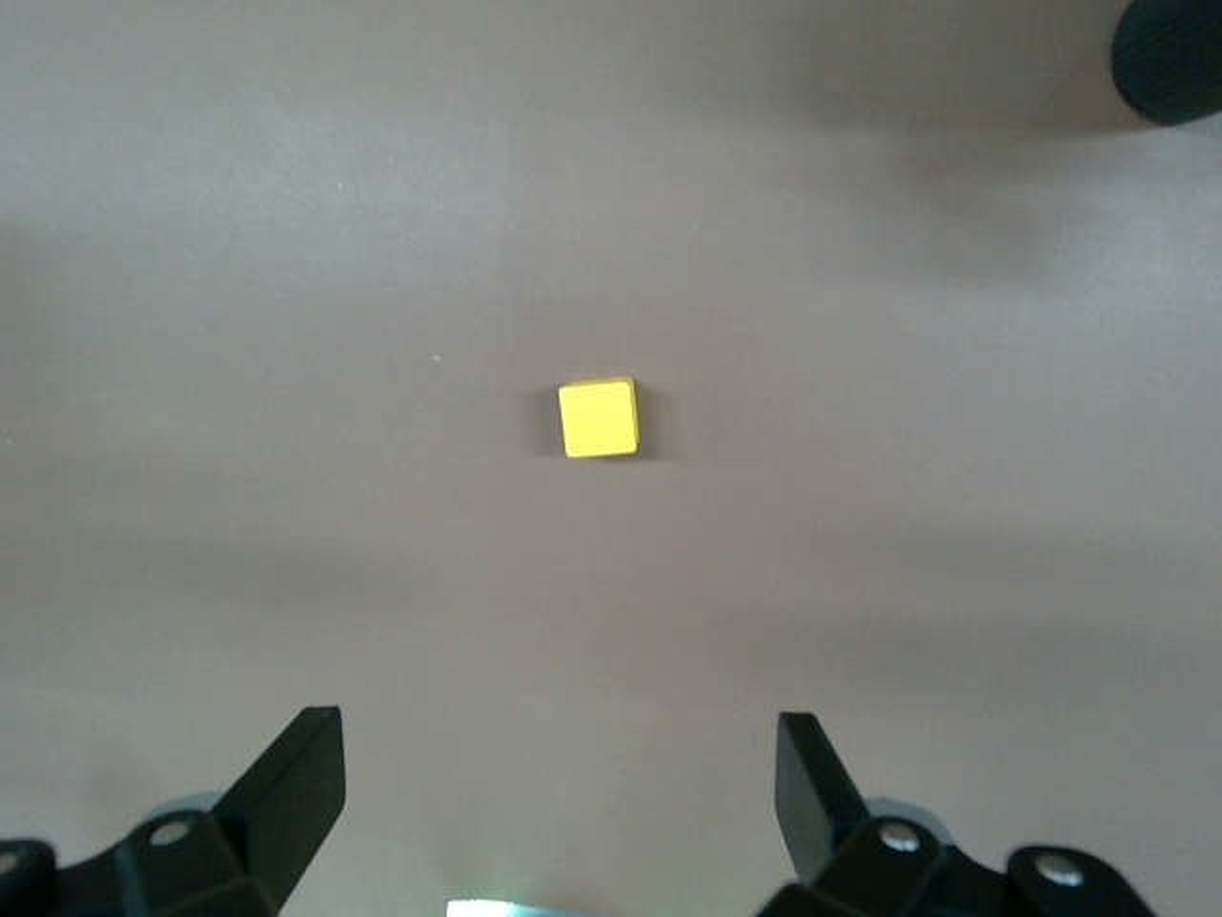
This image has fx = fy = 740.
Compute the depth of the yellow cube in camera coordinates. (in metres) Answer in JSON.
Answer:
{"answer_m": 0.516}
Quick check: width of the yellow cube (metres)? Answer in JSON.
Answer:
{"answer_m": 0.053}
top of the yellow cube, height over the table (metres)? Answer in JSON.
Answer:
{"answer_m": 0.049}
